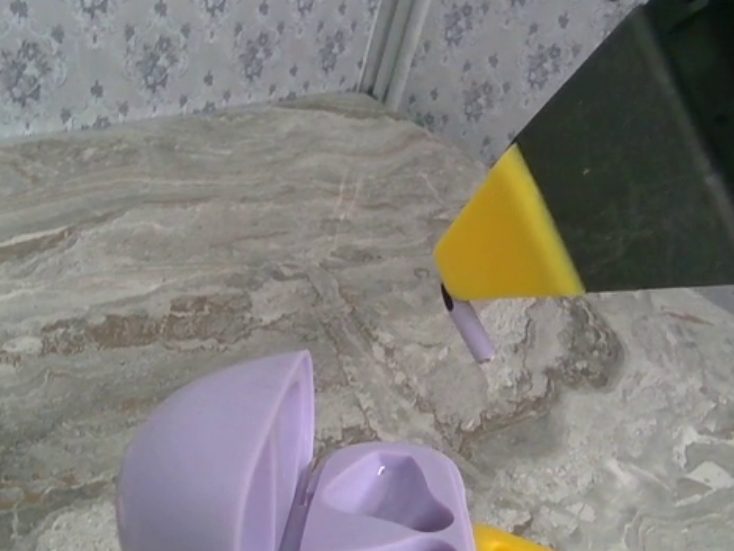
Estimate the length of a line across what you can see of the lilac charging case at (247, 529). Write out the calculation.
Real size ≈ 3.7 cm
Edge pixels: (119, 529), (471, 529)
Apparent size = 471 - 119 = 352 px
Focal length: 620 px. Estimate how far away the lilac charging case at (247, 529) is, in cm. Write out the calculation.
Distance = focal length × real size / apparent size = 620 × 3.7 / 352 = 6.5 cm
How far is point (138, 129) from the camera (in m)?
0.51
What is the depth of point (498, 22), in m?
0.67
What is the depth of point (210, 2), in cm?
53.7
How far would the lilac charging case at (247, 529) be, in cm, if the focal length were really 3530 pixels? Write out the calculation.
Distance = focal length × real size / apparent size = 3530 × 3.7 / 352 = 37.1 cm
